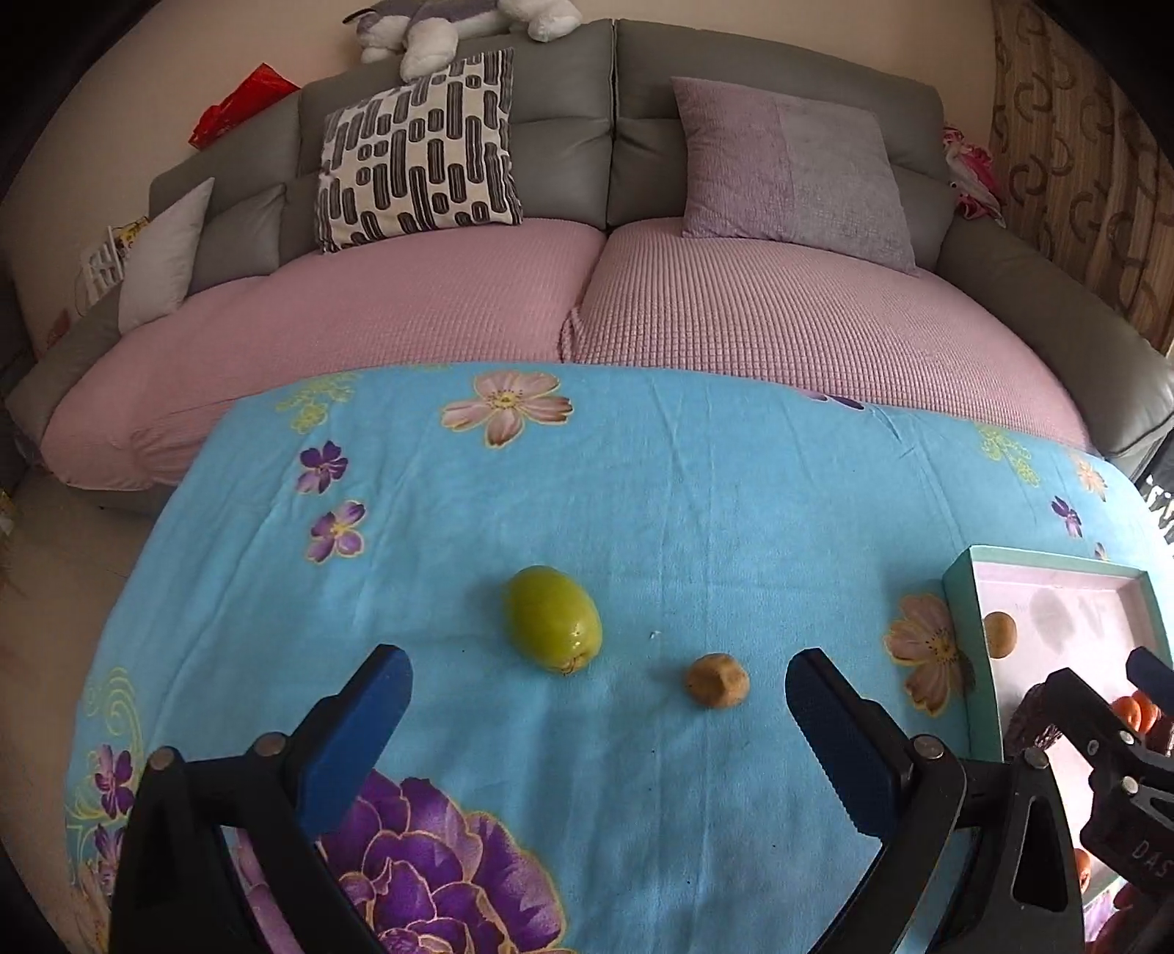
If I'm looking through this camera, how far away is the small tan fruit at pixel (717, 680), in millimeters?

171 mm

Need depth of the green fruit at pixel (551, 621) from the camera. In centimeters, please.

18.0 cm

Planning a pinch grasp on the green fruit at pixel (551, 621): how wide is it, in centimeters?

4.9 cm

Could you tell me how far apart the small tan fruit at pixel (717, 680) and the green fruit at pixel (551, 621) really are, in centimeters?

7.3 cm

